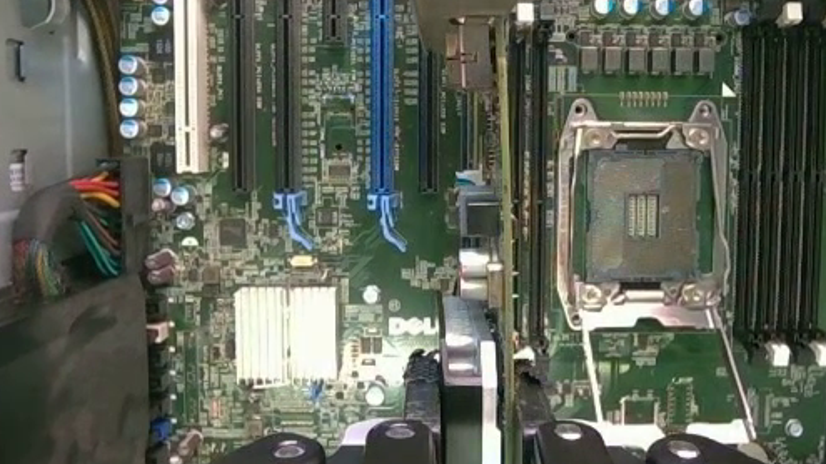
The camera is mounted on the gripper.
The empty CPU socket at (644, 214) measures 7.4 cm across.
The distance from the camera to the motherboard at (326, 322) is 29.1 cm.
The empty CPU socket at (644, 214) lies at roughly 29.4 cm from the camera.
